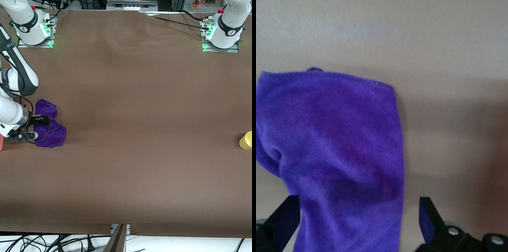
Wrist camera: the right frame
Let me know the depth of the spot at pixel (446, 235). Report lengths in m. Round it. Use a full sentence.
The spot at pixel (446, 235) appears at a camera distance of 0.10 meters.
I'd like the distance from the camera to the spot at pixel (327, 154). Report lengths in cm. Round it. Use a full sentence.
The range from the camera to the spot at pixel (327, 154) is 18 centimeters.
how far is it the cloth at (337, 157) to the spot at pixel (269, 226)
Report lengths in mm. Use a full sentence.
The real-world distance between the cloth at (337, 157) and the spot at pixel (269, 226) is approximately 79 millimeters.
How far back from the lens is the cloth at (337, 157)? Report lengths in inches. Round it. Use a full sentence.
The distance between the lens and the cloth at (337, 157) is 7 inches.
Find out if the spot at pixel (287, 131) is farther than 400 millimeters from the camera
No
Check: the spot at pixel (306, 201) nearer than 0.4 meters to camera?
Yes
